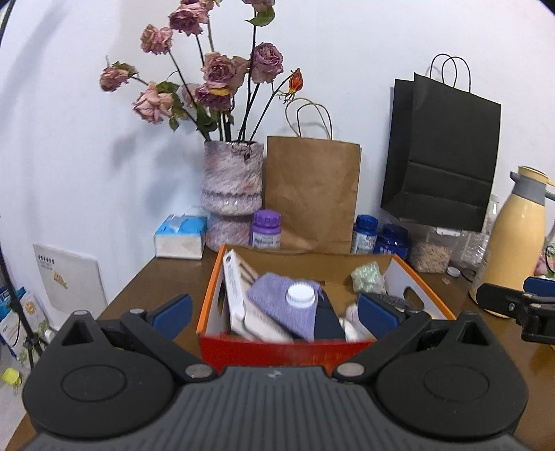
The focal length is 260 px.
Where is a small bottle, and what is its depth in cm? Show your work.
Location: (264, 230)
Opposite edges: (251, 228), (281, 228)
Span in pixels = 281 - 251 = 30 px
Real span ≈ 6.1 cm
Distance from the camera = focal length · real span / span in pixels = 260 · 6.1 / 30 = 52.9 cm
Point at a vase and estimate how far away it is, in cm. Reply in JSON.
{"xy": [232, 182], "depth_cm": 48.4}
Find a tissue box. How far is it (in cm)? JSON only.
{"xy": [180, 237], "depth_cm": 49.5}
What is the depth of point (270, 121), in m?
0.556
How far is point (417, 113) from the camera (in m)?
0.434
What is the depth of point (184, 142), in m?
0.586
